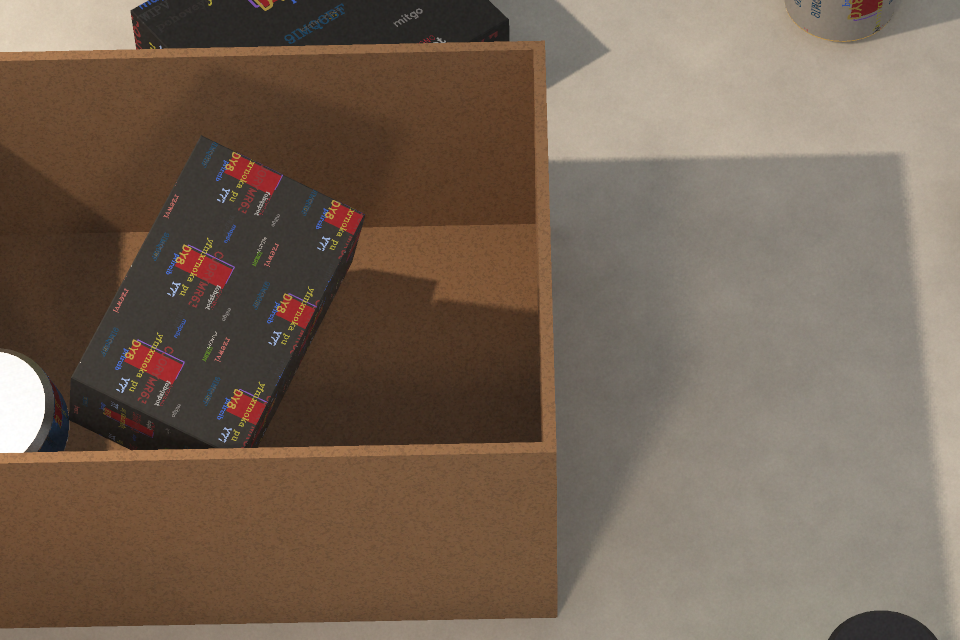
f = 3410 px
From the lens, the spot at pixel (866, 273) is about 215 centimetres away.
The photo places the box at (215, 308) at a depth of 190 centimetres.
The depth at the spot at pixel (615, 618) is 200 centimetres.
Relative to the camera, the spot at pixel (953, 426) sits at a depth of 207 centimetres.
